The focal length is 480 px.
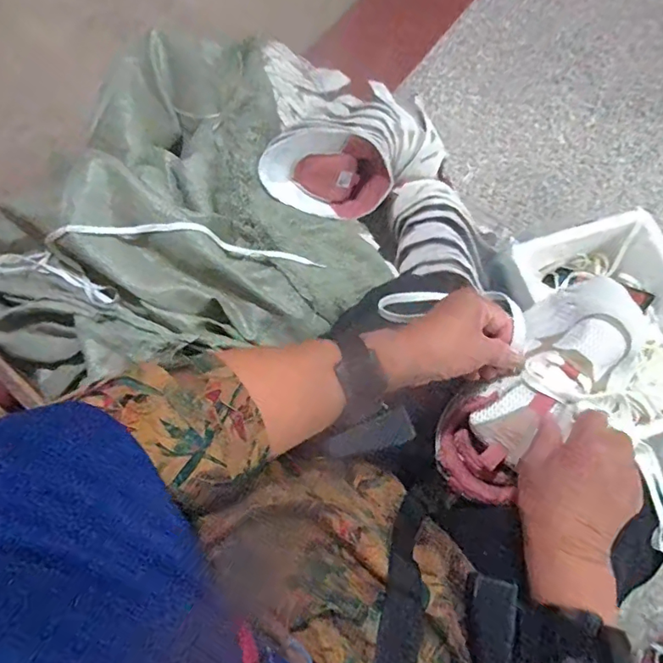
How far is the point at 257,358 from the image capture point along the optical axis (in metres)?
0.357

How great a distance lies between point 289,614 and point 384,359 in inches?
7.16

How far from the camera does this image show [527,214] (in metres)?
0.989

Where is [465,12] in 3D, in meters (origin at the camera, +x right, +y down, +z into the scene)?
(0.320, -0.761, 1.150)

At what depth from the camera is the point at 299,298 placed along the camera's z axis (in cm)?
65.1

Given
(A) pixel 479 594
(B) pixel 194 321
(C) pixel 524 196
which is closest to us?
(A) pixel 479 594

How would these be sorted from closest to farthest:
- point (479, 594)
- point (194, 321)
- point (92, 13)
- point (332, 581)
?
point (332, 581) < point (479, 594) < point (194, 321) < point (92, 13)

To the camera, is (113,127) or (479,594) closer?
(479,594)

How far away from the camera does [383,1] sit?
44.19 inches

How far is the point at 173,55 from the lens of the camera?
2.938 feet

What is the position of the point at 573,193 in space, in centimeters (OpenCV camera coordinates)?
(50.6, -28.8, 100.7)

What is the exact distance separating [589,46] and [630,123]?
225 mm

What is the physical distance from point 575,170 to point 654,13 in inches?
19.97

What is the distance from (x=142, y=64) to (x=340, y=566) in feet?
3.094

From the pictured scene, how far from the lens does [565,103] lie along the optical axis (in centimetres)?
108.5

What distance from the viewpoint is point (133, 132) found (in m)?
0.725

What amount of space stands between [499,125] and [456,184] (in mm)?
201

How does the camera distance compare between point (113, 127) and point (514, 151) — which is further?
point (514, 151)

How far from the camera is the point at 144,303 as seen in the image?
59.7 centimetres

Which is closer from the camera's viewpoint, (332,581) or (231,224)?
(332,581)

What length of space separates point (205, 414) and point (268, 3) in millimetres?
1347

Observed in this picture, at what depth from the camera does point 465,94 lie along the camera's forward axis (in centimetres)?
108.7

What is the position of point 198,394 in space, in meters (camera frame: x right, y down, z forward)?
(-0.085, 0.040, 0.308)
